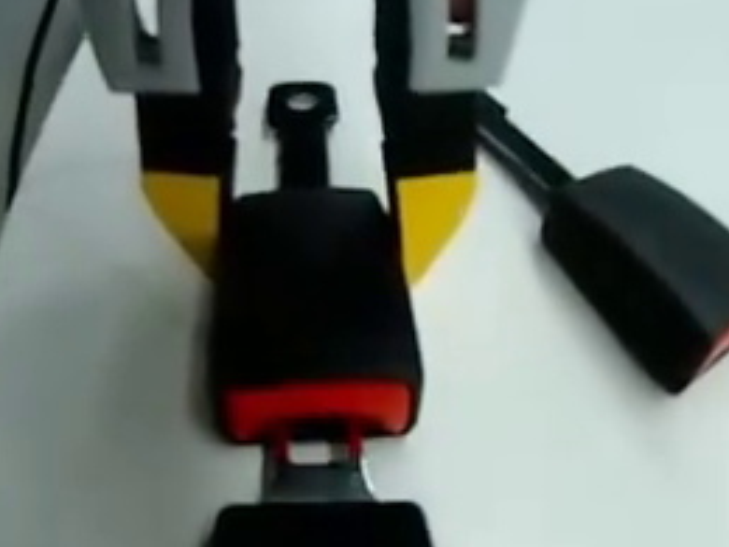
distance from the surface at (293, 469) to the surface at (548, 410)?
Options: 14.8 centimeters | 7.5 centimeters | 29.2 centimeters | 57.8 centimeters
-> 7.5 centimeters
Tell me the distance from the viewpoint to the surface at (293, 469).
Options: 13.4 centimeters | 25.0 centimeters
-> 13.4 centimeters
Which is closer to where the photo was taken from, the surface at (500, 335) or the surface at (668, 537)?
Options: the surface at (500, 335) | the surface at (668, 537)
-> the surface at (668, 537)
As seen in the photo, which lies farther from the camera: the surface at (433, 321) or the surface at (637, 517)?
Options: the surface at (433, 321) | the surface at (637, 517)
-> the surface at (433, 321)
